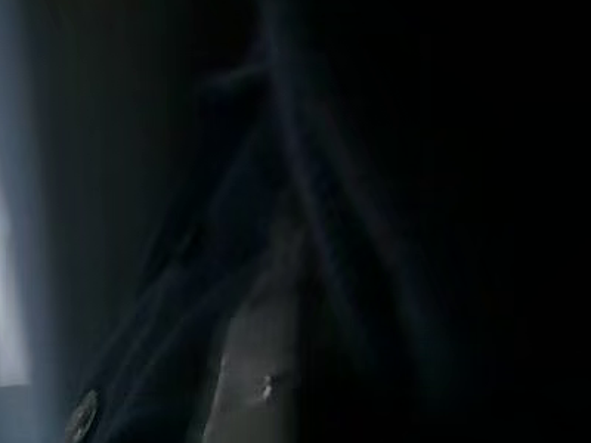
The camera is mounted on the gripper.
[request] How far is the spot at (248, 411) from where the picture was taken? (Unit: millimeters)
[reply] 64mm
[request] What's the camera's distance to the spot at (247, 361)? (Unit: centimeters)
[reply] 6.7cm
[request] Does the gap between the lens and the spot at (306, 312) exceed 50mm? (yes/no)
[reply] Yes
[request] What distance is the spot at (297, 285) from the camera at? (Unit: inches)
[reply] 2.8in
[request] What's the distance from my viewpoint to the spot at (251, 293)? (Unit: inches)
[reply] 2.9in
